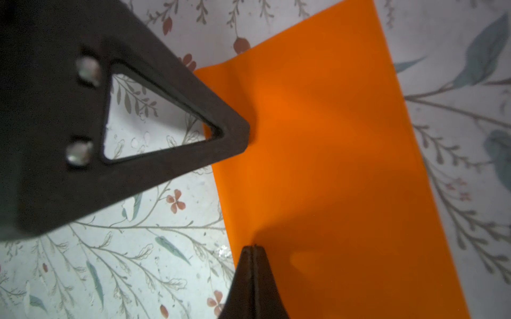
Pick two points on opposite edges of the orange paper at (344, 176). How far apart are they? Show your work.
Physical span: about 9.8 cm
Edges: (223, 213), (420, 154)
Span in pixels = sqrt((420 - 223)^2 + (213 - 154)^2) = 206 px
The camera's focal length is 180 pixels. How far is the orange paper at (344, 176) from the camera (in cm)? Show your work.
Depth = focal length * physical span / span in pixels = 180 * 9.8 / 206 = 8.6 cm
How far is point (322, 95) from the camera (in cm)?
8.7
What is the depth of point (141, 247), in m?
0.123
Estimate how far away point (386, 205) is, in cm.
8.0
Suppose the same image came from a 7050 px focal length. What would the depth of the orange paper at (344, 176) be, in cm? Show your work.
Depth = focal length * physical span / span in pixels = 7050 * 9.8 / 206 = 335.4 cm
